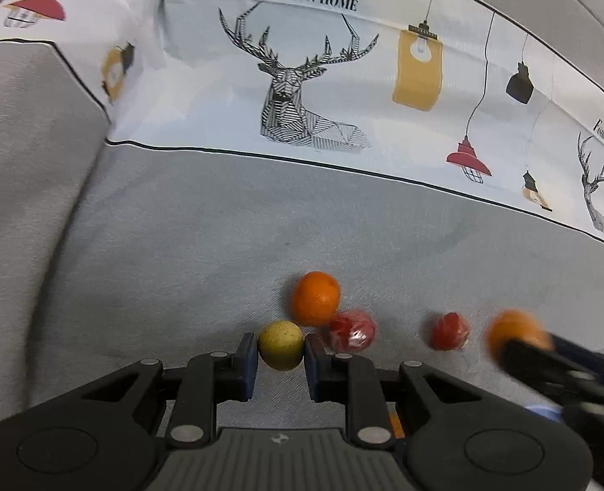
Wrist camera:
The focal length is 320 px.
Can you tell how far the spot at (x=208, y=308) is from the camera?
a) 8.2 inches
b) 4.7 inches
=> a) 8.2 inches
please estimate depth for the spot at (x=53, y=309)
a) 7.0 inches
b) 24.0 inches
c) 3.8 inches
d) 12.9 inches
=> a) 7.0 inches
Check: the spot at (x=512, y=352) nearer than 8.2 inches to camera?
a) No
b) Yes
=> b) Yes
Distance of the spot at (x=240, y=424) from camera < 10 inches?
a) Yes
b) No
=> a) Yes
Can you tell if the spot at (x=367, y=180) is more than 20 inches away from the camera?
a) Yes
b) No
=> b) No
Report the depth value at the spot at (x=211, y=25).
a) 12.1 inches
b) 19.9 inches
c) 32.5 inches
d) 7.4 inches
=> a) 12.1 inches
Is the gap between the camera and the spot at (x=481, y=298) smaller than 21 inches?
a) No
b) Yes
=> b) Yes
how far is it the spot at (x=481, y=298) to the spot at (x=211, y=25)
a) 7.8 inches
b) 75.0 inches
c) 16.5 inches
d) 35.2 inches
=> c) 16.5 inches
